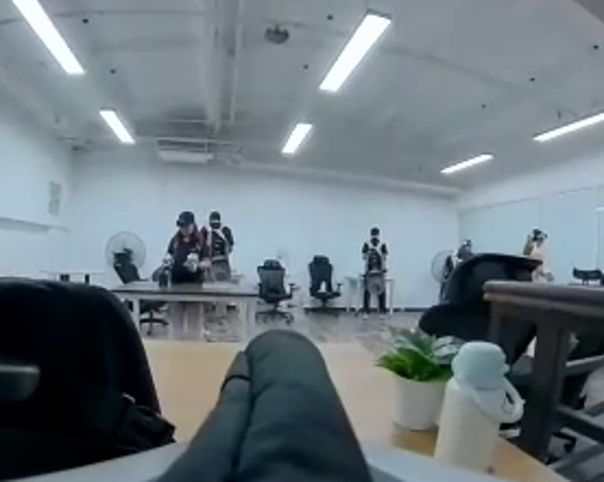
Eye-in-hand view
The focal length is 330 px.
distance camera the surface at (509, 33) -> Its depth is about 3.12m.
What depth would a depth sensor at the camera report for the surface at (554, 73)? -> 3.64m, roughly.
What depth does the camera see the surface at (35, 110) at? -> 3.67m, roughly.
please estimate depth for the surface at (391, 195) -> Roughly 6.09m.
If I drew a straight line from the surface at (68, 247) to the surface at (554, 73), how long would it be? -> 8.18m
